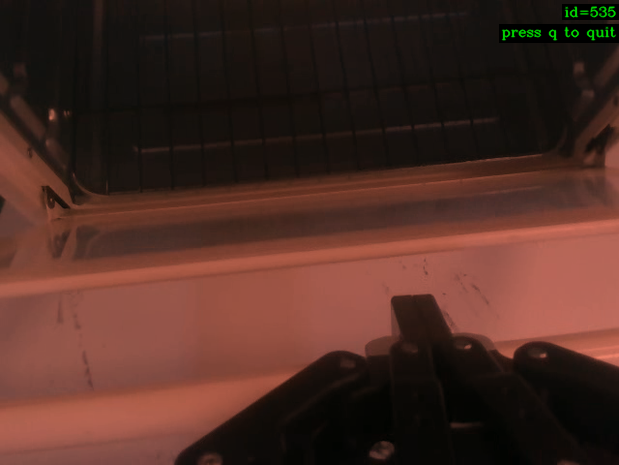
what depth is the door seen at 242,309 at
45.2 cm.

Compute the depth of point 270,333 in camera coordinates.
It's roughly 44.5 cm from the lens.

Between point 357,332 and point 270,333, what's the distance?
My estimate is 6.6 cm.

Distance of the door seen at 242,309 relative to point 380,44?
About 25.8 cm, straight-line.

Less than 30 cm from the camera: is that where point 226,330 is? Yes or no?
no

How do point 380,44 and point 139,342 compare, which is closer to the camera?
Pretty sure it's point 139,342.

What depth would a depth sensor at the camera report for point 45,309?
Estimated at 45.3 cm.

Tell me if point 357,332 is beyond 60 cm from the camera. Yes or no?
no

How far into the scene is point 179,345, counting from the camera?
The camera is 44.2 cm from point 179,345.

